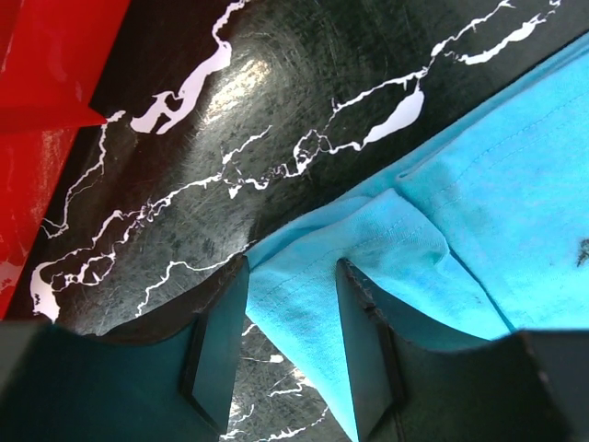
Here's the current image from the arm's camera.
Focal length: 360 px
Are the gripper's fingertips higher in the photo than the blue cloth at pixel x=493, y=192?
No.
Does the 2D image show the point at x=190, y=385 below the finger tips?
Yes.
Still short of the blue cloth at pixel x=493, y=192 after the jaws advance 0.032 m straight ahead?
No.
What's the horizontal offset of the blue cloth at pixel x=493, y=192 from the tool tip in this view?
3.0 in to the right.
